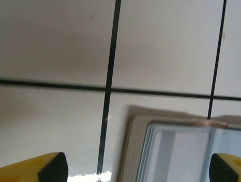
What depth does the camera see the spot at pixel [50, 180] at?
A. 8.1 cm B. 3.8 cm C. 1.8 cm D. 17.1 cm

A

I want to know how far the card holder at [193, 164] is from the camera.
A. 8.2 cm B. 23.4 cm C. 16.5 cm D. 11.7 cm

C

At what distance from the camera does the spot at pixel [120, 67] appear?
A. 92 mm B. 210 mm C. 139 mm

C

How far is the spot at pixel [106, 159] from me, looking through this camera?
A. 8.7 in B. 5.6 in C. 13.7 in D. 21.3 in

B

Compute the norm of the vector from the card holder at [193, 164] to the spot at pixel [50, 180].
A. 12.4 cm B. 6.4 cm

A

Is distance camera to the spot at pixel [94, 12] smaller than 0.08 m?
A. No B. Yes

A

